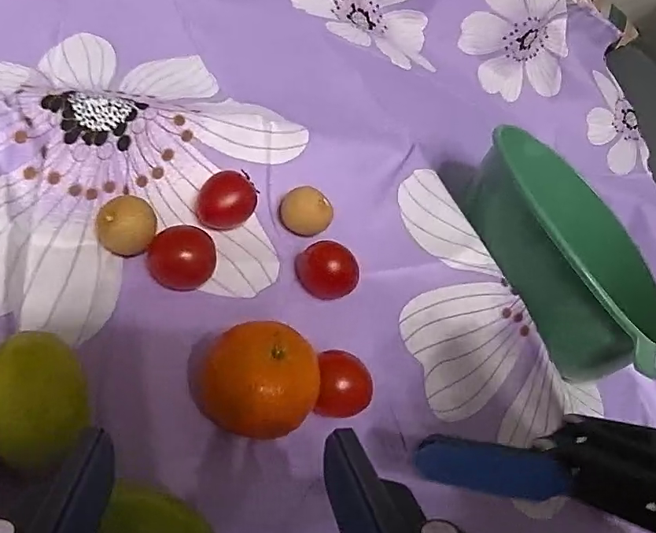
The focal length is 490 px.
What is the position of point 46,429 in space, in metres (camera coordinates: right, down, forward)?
(-0.075, 0.044, 0.109)

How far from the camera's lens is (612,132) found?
2.576 ft

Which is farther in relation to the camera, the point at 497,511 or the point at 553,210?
the point at 553,210

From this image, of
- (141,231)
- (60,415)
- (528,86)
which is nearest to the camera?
(60,415)

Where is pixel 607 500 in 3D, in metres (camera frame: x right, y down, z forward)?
(0.107, 0.078, 0.139)

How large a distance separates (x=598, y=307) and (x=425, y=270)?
108 millimetres

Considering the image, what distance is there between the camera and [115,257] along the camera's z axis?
191 millimetres

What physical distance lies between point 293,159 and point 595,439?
0.208 meters

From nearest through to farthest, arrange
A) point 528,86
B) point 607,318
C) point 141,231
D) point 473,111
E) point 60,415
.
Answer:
1. point 60,415
2. point 141,231
3. point 607,318
4. point 473,111
5. point 528,86

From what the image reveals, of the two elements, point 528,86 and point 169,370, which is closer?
point 169,370

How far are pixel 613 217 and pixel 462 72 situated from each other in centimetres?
43.2

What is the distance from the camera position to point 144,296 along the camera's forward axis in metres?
0.187

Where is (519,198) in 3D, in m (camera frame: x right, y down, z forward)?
(0.115, -0.042, 0.271)

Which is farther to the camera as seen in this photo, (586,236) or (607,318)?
(586,236)

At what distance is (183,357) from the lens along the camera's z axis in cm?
17.9

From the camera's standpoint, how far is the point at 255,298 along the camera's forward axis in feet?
0.714

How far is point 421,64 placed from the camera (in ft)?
2.048

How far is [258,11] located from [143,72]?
0.739ft

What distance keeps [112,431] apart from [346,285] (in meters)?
0.129

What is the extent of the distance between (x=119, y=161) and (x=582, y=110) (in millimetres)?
846

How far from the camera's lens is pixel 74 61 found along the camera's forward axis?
0.259 metres

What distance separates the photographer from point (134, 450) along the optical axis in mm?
144

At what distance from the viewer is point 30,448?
106 mm
